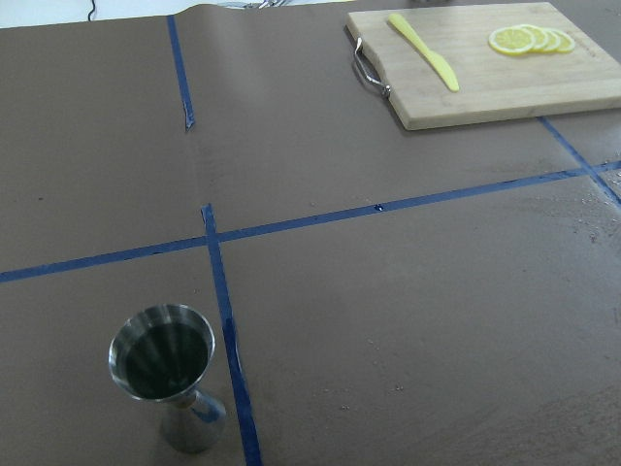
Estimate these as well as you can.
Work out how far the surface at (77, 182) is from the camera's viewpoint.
Roughly 0.428 m from the viewpoint.
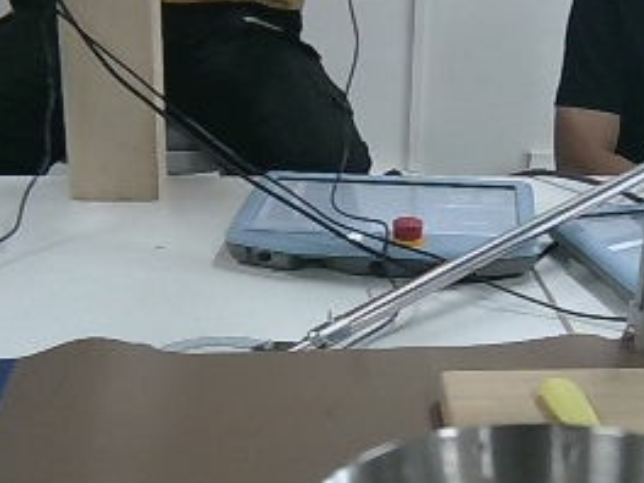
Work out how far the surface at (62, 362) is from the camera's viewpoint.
Roughly 0.653 m from the viewpoint.
